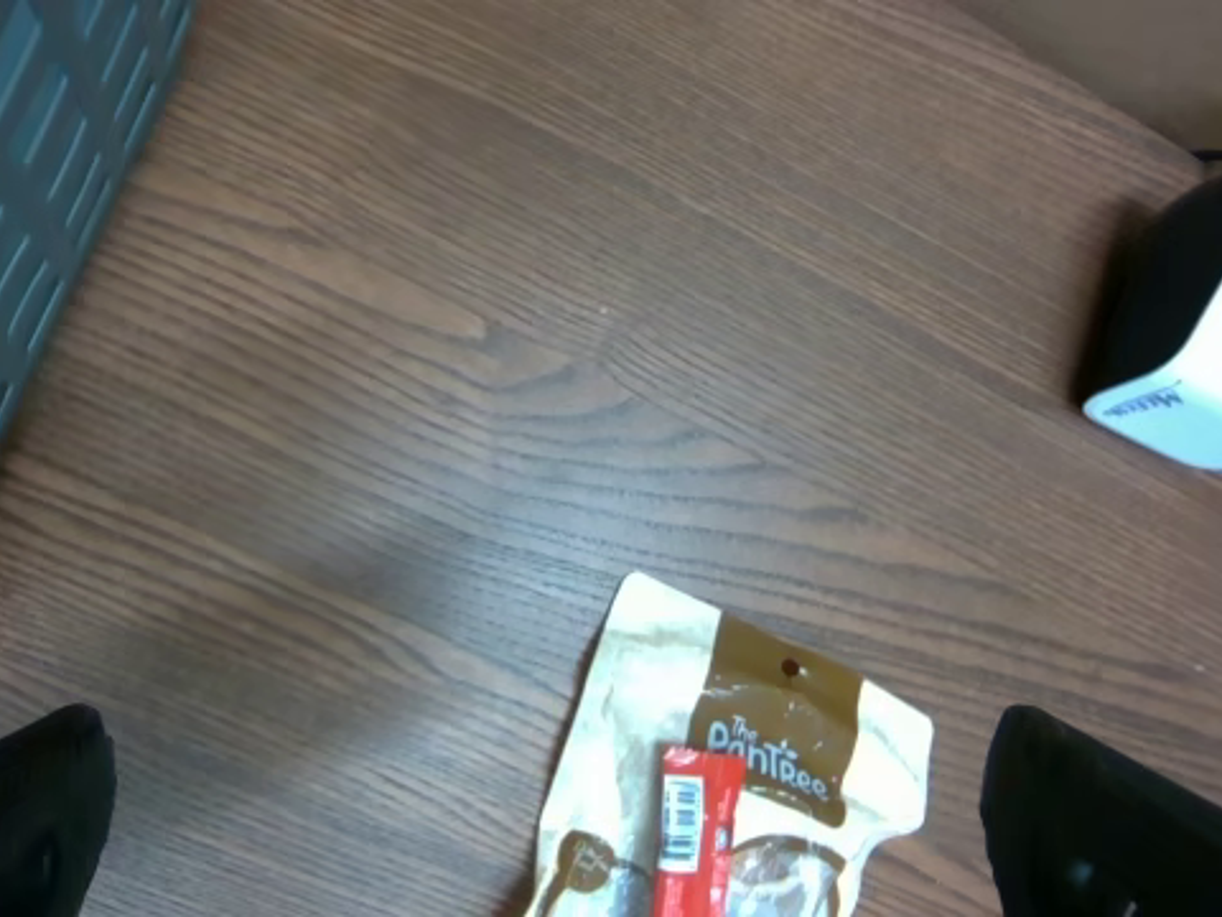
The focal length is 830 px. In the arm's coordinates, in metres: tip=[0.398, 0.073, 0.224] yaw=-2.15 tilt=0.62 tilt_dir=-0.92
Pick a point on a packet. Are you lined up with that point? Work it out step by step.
Packet: at (698, 683)
Spot straight below the gripper: (393, 619)
Error right in the picture: about 0.118 m
Error up in the picture: about -0.025 m
Picture right, in the arm's axes = (cos(yaw), sin(yaw)) = (cos(-2.15), sin(-2.15)) = (-0.547, -0.837)
Picture up, in the arm's axes = (-sin(yaw), cos(yaw)) = (0.837, -0.547)
Move = error right * picture right + error up * picture up = 0.118 * (-0.547, -0.837) + (-0.025) * (0.837, -0.547) = (-0.085, -0.085) m
Goal = tip + move = (0.398, 0.073) + (-0.085, -0.085) = (0.313, -0.012) m
Distance to move = sqrt((-0.085)^2 + (-0.085)^2) = 0.120 m
Lined up (within 0.02 m)? 0.120 >= 0.02, so no
